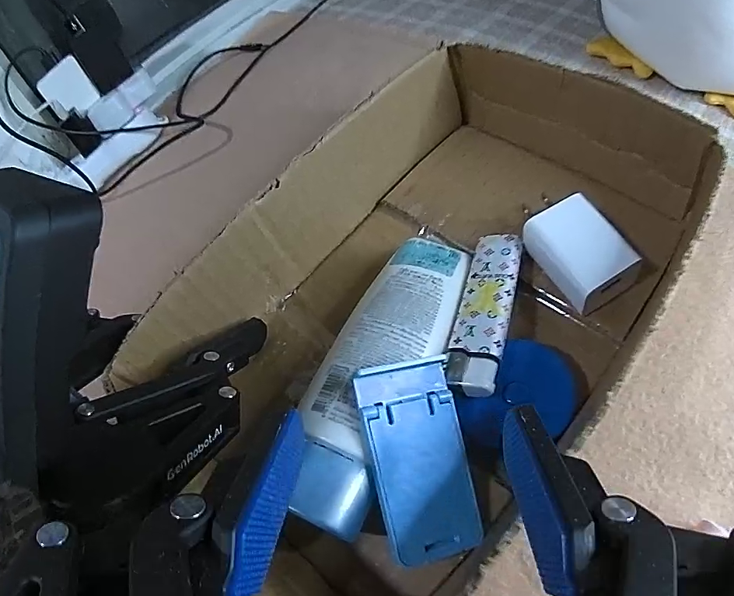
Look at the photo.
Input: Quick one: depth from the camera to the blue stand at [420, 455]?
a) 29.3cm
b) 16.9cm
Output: b) 16.9cm
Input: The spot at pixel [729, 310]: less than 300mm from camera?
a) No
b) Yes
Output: b) Yes
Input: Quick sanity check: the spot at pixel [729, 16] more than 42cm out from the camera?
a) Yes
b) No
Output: b) No
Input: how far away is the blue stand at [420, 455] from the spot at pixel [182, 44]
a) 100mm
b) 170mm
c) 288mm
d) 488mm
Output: d) 488mm
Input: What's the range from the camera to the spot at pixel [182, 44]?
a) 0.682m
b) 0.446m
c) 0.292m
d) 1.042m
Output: b) 0.446m
